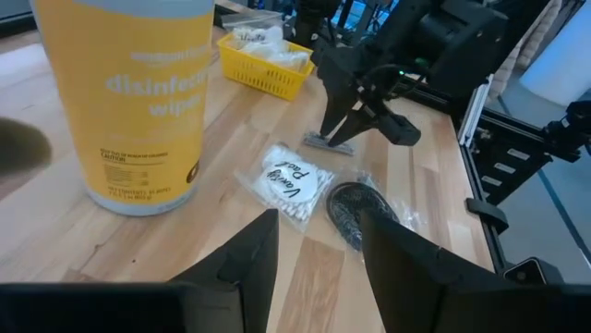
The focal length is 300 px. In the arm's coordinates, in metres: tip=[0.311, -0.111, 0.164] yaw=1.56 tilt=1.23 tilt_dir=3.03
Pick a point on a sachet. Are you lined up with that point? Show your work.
Sachet: pixel (293, 180)
Spot straight below the gripper: below the picture
Offset right in the picture ≈ 0.023 m
Offset up in the picture ≈ 0.177 m
Picture right, in the arm's axes = (cos(yaw), sin(yaw)) = (cos(1.56), sin(1.56)) = (0.011, 1.000)
Picture up, in the arm's axes = (-sin(yaw), cos(yaw)) = (-1.000, 0.011)
Move = offset right × picture right + offset up × picture up = 0.023 × (0.011, 1.000) + 0.177 × (-1.000, 0.011) = (-0.177, 0.025) m
New position = tip + move = (0.311, -0.111) + (-0.177, 0.025) = (0.134, -0.086) m
Distance to move = √((-0.177)² + 0.025²) = 0.179 m
Lined up (within 0.02 m)? 0.179 ≥ 0.02, so no
